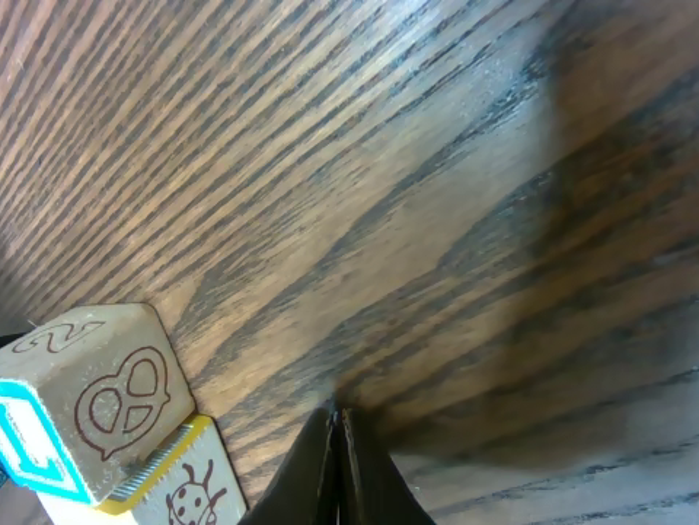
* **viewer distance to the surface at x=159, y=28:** 8 cm
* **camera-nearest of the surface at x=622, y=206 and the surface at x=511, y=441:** the surface at x=622, y=206
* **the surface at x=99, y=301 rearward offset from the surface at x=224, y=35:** 4 cm
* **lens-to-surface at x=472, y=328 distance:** 8 cm
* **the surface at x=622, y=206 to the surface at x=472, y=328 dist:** 3 cm
